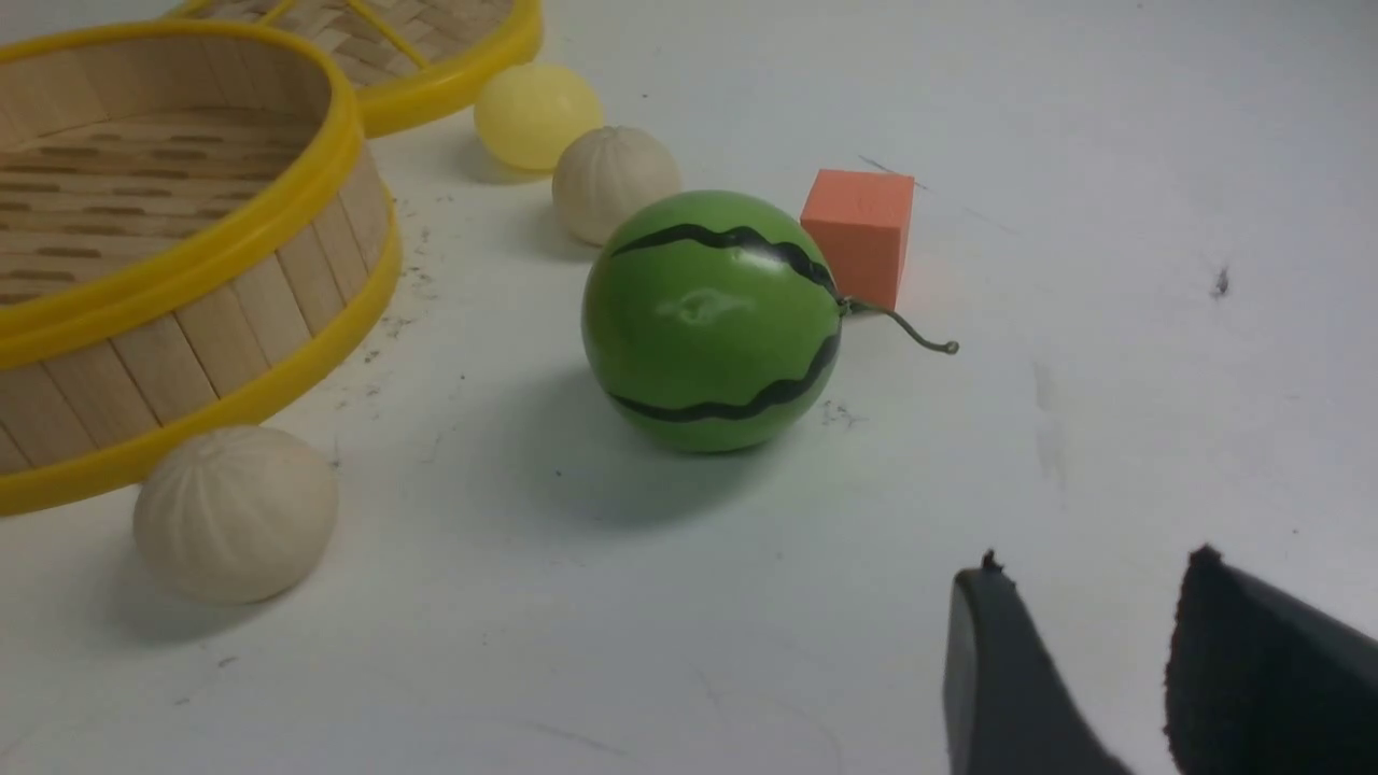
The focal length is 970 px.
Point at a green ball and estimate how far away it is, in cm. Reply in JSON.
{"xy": [711, 292], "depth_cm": 24.8}
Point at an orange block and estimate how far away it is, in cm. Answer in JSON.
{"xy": [854, 219], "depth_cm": 31.7}
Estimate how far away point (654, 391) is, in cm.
25.9
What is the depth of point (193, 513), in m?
0.250
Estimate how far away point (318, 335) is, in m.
0.330
